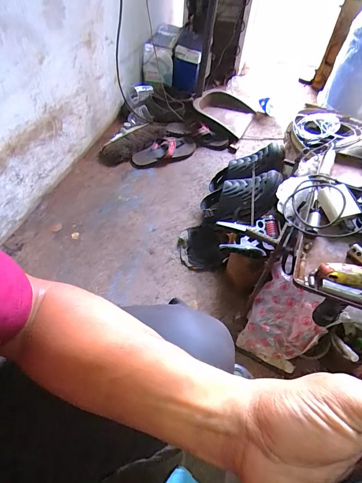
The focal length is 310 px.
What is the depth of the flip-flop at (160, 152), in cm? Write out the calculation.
Edges: (131, 158), (196, 145)
True size ≈ 25.5 cm
Size in the image = √((196 - 131)² + (158 - 145)²) = 66 px
Distance from the camera = focal length × true size / size in the image = 310 × 25.5 / 66 = 119.8 cm
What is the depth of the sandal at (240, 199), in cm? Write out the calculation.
Edges: (200, 204), (278, 186)
True size ≈ 22.7 cm
Size in the image = √((278 - 200)² + (204 - 186)²) = 80 px
Distance from the camera = focal length × true size / size in the image = 310 × 22.7 / 80 = 88.0 cm
